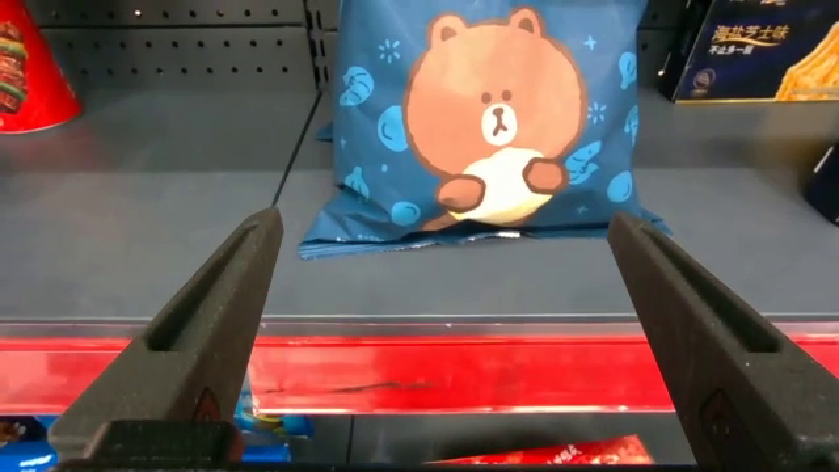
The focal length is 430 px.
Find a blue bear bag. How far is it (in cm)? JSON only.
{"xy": [485, 126], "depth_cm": 21.3}
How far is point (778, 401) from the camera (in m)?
0.066
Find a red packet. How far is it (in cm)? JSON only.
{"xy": [622, 451], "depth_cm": 48.1}
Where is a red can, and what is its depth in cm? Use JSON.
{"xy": [39, 104], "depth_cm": 36.7}
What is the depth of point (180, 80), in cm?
43.1
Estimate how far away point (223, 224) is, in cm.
27.0
